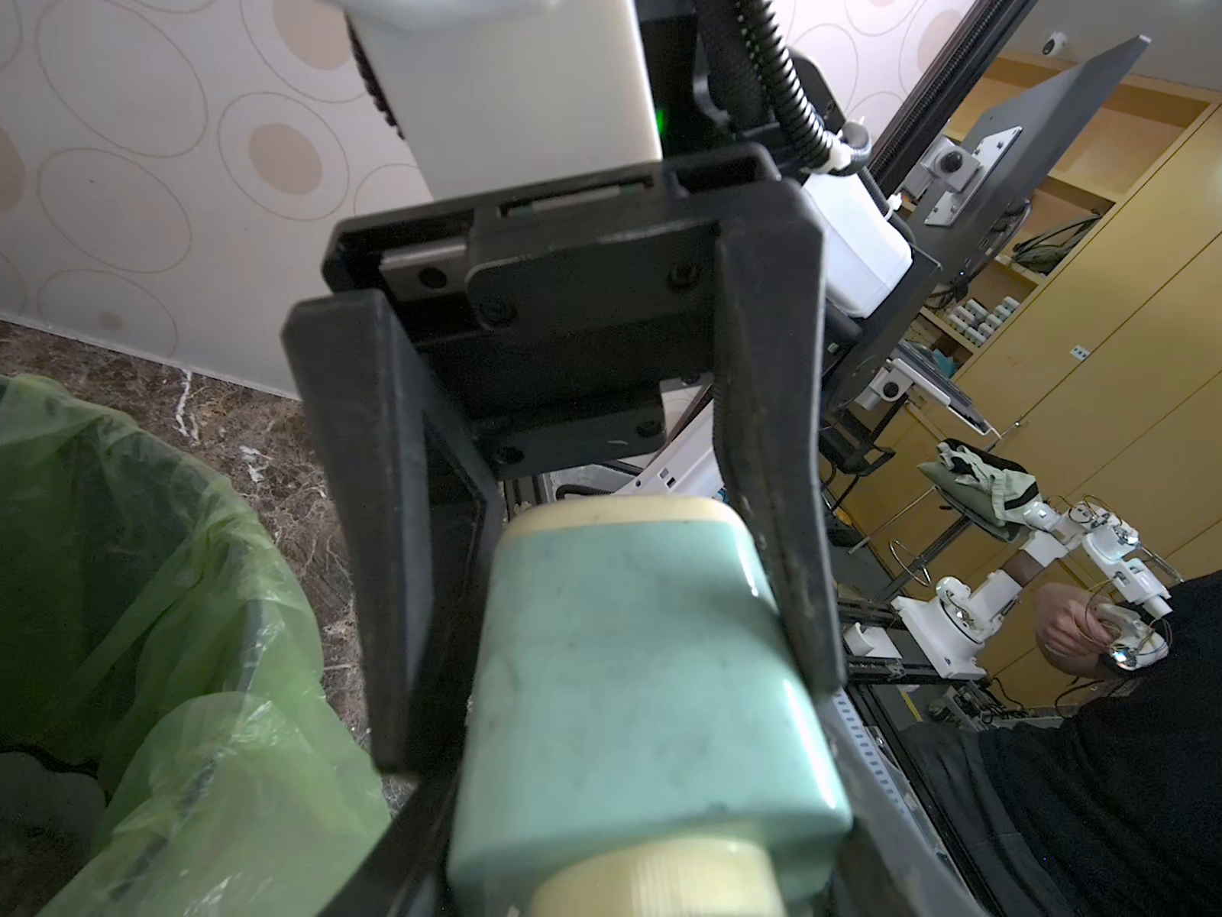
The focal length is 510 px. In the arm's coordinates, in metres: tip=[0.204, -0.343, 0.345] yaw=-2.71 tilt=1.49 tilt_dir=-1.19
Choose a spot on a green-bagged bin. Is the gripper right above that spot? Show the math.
Green-bagged bin: at (121, 647)
Going straight down, the gripper lands at: (648, 747)
Offset right in the image ≈ -0.142 m
Offset up in the image ≈ 0.080 m
Image right, in the arm's axes = (cos(yaw), sin(yaw)) = (cos(-2.71), sin(-2.71)) = (-0.908, -0.418)
Image up, in the arm's axes = (-sin(yaw), cos(yaw)) = (0.418, -0.908)
Move = offset right · image right + offset up · image up = -0.142 · (-0.908, -0.418) + 0.080 · (0.418, -0.908) = (0.162, -0.013) m
Goal = tip + move = (0.204, -0.343) + (0.162, -0.013) = (0.366, -0.356) m
Length of the move = √(0.162² + (-0.013)²) = 0.163 m
Lined up (within 0.02 m)? 0.163 ≥ 0.02, so no
